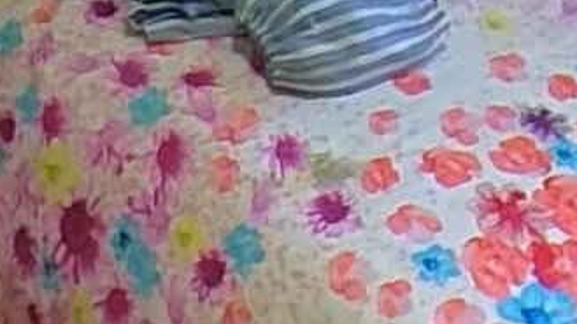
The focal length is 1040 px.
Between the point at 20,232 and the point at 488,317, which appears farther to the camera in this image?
the point at 20,232

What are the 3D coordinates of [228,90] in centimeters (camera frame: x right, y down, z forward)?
(-3.6, -4.4, 63.7)

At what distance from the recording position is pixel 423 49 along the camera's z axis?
65.0cm

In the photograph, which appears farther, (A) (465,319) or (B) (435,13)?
(B) (435,13)

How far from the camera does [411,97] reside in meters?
0.641

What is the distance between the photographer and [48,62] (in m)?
0.703

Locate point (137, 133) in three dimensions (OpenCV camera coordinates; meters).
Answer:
(-0.093, -0.017, 0.641)

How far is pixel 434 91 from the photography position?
25.51 inches

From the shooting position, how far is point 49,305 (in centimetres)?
69.2

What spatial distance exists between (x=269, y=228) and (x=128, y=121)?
0.130 m

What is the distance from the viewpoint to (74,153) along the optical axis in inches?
26.42

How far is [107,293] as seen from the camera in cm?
64.3

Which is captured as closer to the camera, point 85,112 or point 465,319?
point 465,319

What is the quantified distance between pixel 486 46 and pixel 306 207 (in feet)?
0.593

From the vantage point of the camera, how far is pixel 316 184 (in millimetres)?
586

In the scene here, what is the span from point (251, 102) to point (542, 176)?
0.576 feet

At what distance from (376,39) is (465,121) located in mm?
73

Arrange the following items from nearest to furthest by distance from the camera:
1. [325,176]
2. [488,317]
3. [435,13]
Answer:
1. [488,317]
2. [325,176]
3. [435,13]

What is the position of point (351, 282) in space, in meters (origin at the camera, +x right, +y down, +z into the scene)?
(0.033, 0.064, 0.548)

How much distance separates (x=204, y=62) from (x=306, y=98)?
7.5cm

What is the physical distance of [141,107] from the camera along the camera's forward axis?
65.1 cm

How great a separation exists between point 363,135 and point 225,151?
8.2 cm

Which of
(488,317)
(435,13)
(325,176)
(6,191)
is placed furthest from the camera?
(6,191)
